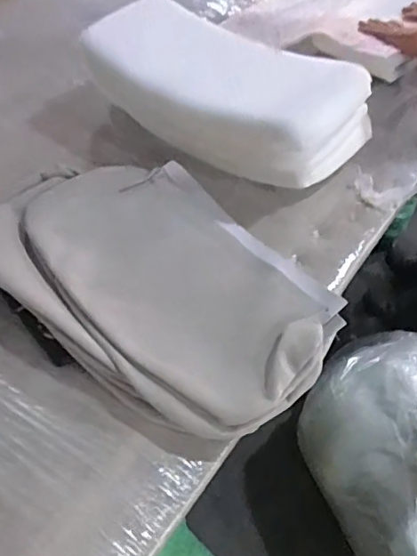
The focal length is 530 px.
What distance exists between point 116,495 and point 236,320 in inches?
9.95

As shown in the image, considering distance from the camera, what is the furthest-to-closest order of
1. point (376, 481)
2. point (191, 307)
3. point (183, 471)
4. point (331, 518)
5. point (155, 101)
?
point (331, 518) → point (376, 481) → point (155, 101) → point (191, 307) → point (183, 471)

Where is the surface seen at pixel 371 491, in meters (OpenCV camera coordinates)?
(0.342, 0.448, 1.059)

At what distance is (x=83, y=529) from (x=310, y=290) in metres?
0.40

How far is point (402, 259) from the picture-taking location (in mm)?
1861

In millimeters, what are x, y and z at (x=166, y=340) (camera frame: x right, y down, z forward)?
(-51, 78, 660)

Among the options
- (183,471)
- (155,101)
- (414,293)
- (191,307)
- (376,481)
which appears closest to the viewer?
(183,471)

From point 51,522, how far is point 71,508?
23 millimetres

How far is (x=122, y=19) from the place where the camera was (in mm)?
948

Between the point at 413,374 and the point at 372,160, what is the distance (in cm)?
45.7

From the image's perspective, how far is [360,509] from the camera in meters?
1.08

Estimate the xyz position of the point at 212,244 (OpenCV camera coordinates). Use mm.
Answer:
(6, -46, 764)

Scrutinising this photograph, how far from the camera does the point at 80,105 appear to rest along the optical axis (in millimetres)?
1037

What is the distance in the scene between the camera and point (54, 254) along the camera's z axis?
72.6cm

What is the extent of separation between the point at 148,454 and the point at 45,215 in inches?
14.29

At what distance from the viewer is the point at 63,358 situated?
2.202ft

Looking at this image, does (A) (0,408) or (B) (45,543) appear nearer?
(B) (45,543)

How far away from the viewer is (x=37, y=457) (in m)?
0.59

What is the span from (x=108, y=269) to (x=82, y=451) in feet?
0.80

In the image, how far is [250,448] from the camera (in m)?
1.42

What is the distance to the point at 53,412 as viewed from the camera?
0.64 meters

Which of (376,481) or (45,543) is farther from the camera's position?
(376,481)
